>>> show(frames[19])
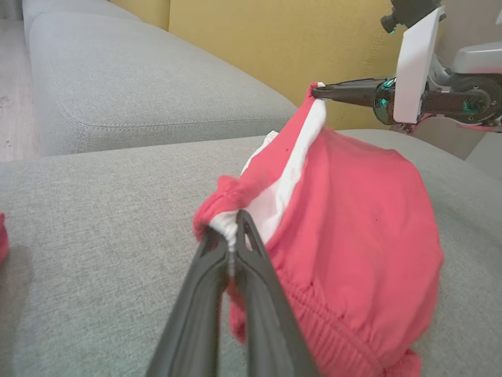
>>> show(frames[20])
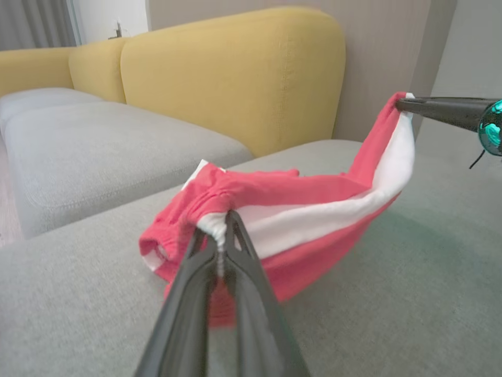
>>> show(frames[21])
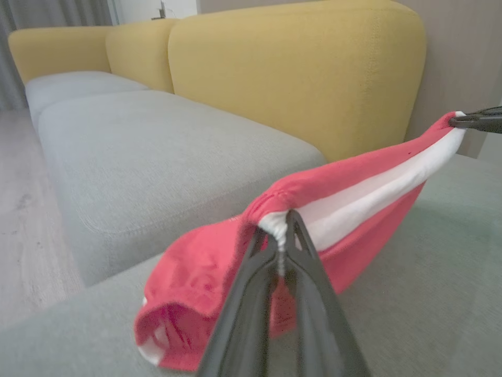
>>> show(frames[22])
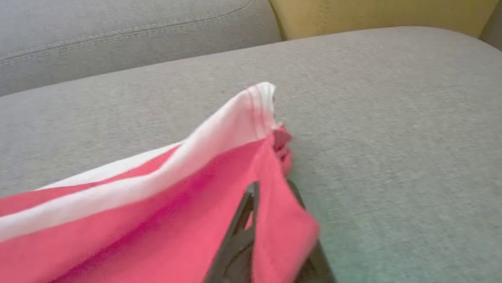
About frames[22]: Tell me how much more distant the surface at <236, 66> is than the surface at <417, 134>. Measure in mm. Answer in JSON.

{"result_mm": 69}

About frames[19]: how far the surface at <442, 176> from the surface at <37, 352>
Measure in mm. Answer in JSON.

{"result_mm": 495}

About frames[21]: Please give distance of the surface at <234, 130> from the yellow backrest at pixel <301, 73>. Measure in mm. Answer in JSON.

{"result_mm": 240}

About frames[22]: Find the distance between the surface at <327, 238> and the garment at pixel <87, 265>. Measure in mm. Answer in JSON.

{"result_mm": 113}

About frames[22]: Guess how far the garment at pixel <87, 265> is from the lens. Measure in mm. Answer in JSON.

{"result_mm": 136}

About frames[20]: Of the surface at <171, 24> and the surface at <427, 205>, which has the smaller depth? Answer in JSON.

{"result": "surface at <427, 205>"}

